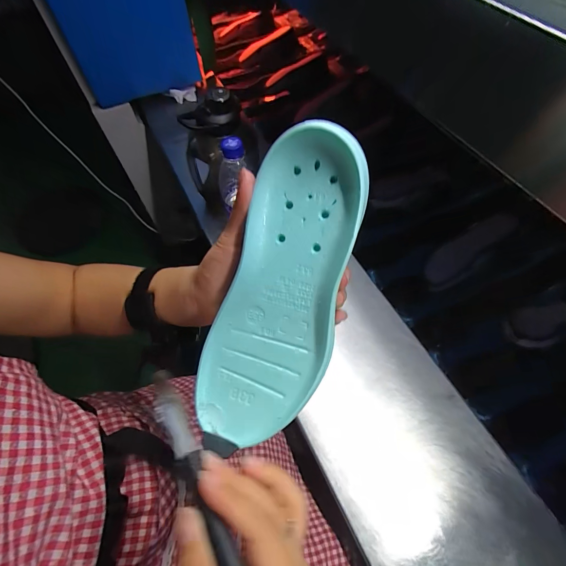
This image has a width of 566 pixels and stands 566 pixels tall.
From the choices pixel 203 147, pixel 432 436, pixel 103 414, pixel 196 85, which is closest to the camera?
pixel 103 414

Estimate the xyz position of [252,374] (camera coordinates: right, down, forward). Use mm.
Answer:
(-24, 70, 247)

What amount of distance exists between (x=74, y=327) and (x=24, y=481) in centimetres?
16.7

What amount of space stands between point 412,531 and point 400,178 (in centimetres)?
66.0

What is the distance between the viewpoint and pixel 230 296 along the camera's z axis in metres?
0.242

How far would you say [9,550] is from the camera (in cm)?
19.3

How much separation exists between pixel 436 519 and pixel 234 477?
0.380 metres

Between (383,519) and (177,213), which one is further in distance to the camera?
(177,213)

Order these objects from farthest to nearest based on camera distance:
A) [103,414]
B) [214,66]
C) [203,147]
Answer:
1. [214,66]
2. [203,147]
3. [103,414]

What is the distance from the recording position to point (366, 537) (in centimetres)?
41.1

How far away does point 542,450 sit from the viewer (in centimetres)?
49.4

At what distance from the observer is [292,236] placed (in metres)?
0.227

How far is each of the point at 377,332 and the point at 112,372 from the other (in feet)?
1.500

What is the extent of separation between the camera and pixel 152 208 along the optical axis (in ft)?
4.618

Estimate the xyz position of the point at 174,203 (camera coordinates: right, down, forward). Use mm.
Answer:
(-462, -336, 1369)

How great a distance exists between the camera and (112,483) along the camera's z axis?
29.5 cm

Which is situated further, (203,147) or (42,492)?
(203,147)

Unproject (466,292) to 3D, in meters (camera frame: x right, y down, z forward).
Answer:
(0.355, 0.018, 0.625)

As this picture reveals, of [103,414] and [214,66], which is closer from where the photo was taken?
[103,414]

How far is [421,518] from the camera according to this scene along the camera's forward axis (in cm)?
41.7

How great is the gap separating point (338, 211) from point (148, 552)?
0.344 metres

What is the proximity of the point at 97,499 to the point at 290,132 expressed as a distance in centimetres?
32.4

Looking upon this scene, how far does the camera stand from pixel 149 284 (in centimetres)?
28.9
